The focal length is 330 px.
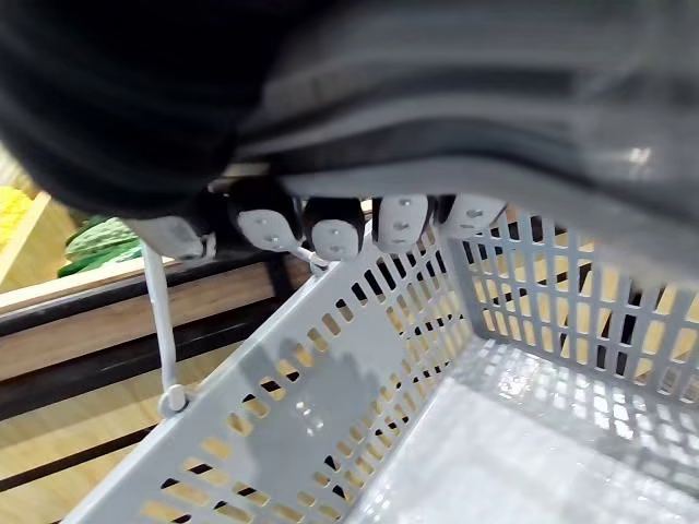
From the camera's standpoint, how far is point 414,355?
281 millimetres

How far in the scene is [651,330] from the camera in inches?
8.71

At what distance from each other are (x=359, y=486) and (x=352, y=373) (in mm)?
95

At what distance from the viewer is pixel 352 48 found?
0.155 ft

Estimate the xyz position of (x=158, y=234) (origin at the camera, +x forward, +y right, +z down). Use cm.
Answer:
(7.7, -4.2, -1.0)

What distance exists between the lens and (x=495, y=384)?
0.29 metres

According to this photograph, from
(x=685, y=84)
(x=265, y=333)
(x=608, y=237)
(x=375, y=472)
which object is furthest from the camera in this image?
(x=375, y=472)

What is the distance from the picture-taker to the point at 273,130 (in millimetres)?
61

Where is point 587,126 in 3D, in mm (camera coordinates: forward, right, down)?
(48, 36, -22)

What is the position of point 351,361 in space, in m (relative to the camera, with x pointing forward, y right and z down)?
(0.234, 0.007, 0.062)

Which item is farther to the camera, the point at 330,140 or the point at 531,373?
the point at 531,373

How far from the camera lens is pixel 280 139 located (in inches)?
2.48

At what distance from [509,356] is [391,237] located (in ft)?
0.91

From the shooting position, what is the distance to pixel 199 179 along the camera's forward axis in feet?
0.21

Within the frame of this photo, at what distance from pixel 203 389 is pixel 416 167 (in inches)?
5.92

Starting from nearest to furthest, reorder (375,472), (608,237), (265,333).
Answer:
(608,237) → (265,333) → (375,472)

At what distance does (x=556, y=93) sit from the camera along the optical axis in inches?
1.82

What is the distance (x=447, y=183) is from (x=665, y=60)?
0.107 ft

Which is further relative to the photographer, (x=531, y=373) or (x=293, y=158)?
(x=531, y=373)

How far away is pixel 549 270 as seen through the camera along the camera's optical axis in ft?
0.75

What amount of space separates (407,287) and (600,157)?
23.3cm

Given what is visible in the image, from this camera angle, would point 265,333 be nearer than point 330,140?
No

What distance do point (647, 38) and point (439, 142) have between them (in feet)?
0.09
